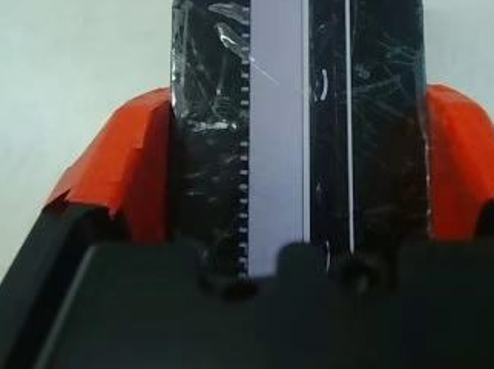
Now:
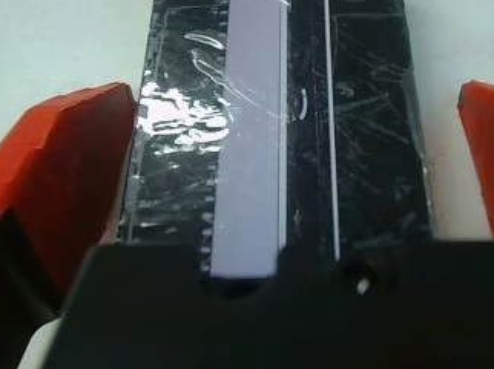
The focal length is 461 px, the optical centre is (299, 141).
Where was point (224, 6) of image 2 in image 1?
moved
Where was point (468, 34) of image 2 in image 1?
[450, 3]
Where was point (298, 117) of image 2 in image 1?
moved
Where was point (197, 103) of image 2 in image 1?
moved
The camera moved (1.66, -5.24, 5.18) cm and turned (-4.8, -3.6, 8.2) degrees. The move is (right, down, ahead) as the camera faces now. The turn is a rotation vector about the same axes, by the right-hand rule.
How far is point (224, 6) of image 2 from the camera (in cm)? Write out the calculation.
In image 1: it moved, so can't triangulate
Depth ≈ 10.7 cm
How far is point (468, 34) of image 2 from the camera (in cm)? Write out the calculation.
In image 1: (450, 3)
Lens distortion: small
With the camera's turn undone = (450, 3) rotated by (4.8, 3.6, -8.2) degrees = (463, -67)
Parallax in y = -67 - 34 = -101 px
Pixels from centre = -67 - 141 = -208 px
Depth = (focal length * move down - pixels from centre * move ahead) / parallax = (461 * (-5.24) - (-208) * 5.18) / (-101) = (-2415.64 - (-1077.44)) / (-101) = -1338.2 / (-101) = 13.2 cm
